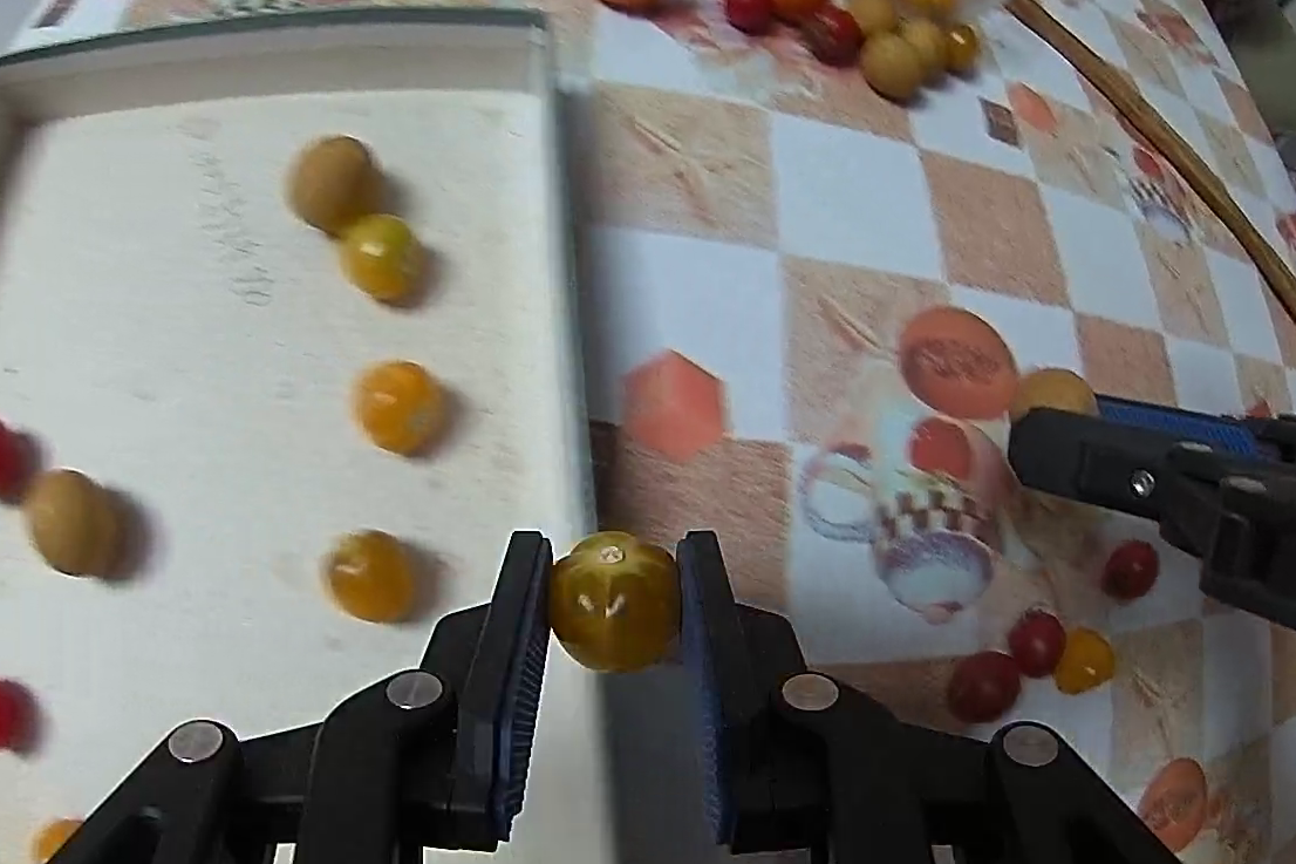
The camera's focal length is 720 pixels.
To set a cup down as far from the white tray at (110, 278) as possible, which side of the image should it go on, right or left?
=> Right
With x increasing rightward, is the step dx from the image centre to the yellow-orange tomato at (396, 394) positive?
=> No
